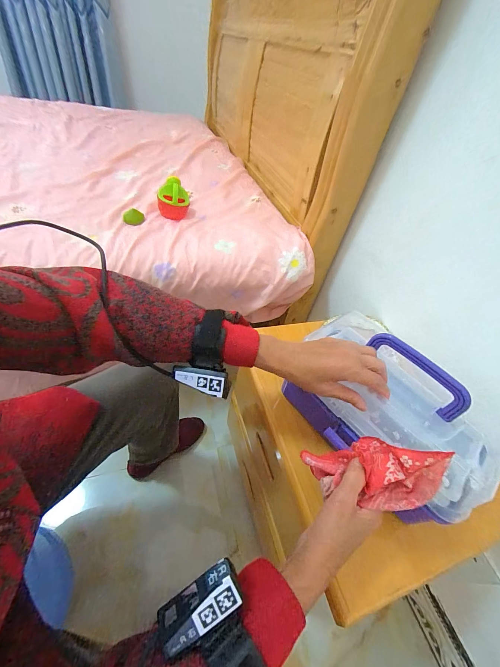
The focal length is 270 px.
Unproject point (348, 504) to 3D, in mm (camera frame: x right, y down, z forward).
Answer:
(99, 172, 274)

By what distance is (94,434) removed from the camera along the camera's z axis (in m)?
0.39

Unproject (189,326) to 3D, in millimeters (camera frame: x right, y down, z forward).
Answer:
(-70, -7, 313)

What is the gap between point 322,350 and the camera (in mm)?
324

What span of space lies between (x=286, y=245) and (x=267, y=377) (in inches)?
15.30

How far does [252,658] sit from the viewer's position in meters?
0.21

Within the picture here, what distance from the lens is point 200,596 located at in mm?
220

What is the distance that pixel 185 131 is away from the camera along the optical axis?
1.32 m

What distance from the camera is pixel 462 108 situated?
0.44 metres

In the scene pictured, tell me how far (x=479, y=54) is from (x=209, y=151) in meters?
1.00

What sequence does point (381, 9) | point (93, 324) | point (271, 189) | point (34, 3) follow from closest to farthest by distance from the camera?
point (93, 324) → point (381, 9) → point (271, 189) → point (34, 3)

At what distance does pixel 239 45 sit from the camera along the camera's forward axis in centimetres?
110.5

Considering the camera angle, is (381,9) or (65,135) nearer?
(381,9)

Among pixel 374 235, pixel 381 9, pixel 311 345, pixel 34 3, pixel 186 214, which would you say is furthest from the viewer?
pixel 34 3

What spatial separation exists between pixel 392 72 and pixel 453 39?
87 mm

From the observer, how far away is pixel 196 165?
1.03 m

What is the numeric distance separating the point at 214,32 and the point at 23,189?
133.0 centimetres

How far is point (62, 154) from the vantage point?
36.93 inches

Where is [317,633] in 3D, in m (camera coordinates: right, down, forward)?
(0.149, 0.658, 0.597)

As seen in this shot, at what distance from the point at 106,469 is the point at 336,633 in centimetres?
65.5

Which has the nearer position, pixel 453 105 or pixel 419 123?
pixel 453 105

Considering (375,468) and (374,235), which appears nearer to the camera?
(375,468)

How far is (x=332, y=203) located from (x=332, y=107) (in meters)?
0.20
